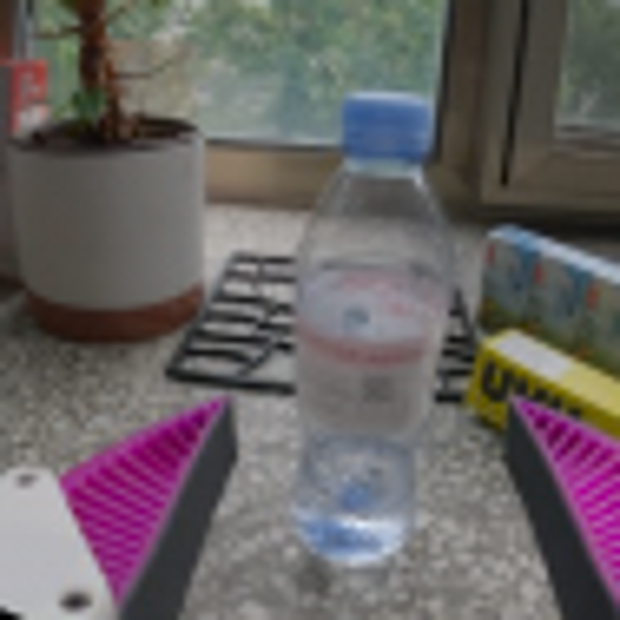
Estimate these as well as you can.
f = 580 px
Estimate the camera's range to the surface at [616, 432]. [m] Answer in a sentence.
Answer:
From the viewpoint of this photo, the surface at [616, 432] is 0.292 meters away.
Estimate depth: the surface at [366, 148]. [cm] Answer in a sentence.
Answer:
The distance from the camera to the surface at [366, 148] is 19.1 centimeters.
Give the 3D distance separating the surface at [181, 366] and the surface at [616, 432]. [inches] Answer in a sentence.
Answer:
In the real scene, the surface at [181, 366] and the surface at [616, 432] are separated by 11.6 inches, point to point.
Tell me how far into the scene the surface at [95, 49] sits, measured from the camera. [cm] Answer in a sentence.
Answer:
The estimated depth of the surface at [95, 49] from the camera is 40.4 centimeters.
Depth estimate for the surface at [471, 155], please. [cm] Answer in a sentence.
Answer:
The camera is separated from the surface at [471, 155] by 75.2 centimeters.
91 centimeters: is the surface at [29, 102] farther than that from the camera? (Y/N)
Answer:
N
